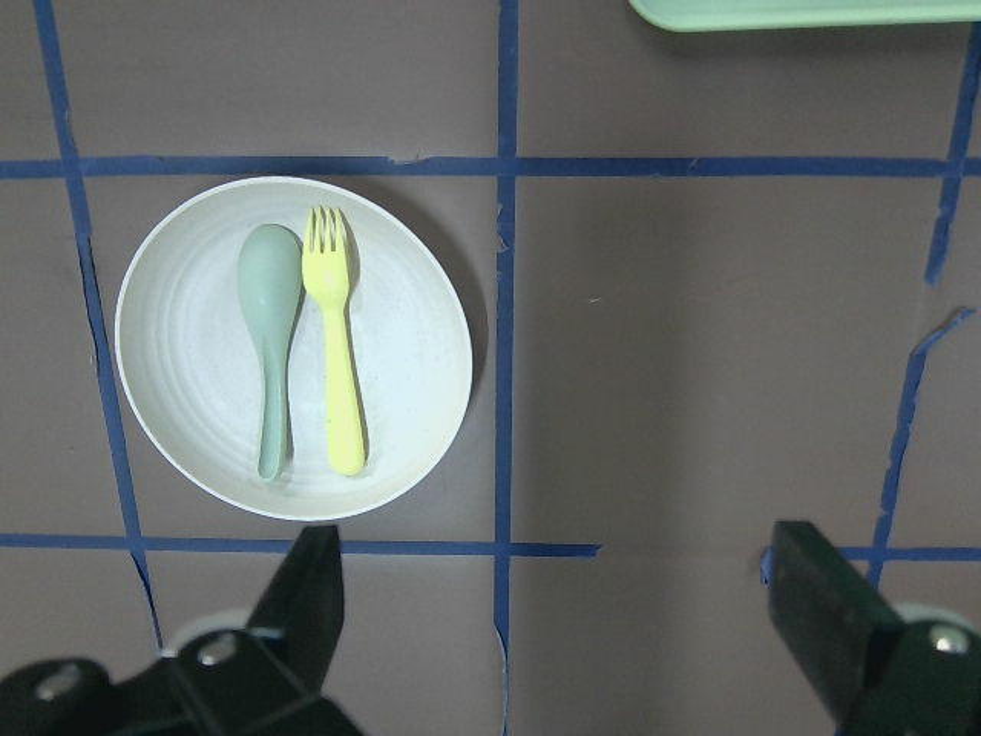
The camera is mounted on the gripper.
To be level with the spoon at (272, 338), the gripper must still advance 24.6 centimeters.
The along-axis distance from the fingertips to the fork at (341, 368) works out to 25.1 centimeters.
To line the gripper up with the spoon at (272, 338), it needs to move 14.7 centimeters to the left.
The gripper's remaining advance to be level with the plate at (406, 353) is 26.1 centimeters.
